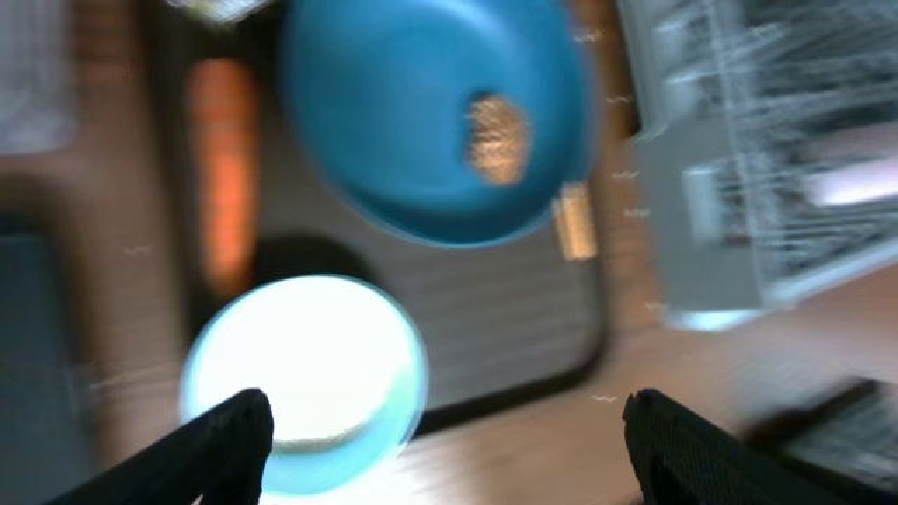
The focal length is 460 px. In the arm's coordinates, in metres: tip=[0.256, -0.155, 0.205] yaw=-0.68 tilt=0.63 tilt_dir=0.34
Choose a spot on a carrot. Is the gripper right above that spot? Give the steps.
Carrot: at (222, 103)
Spot straight below the gripper: (337, 329)
Gap right in the picture ≈ -0.067 m
Gap up in the picture ≈ 0.127 m
Picture right, in the arm's axes = (cos(yaw), sin(yaw)) = (cos(-0.68), sin(-0.68)) = (0.778, -0.629)
Picture up, in the arm's axes = (-sin(yaw), cos(yaw)) = (0.629, 0.778)
Move = gap right · picture right + gap up · picture up = -0.067 · (0.778, -0.629) + 0.127 · (0.629, 0.778) = (0.028, 0.141) m
New position = tip + move = (0.256, -0.155) + (0.028, 0.141) = (0.284, -0.014) m
Length of the move = √(0.028² + 0.141²) = 0.144 m
Lined up (within 0.02 m)? 0.144 ≥ 0.02, so no
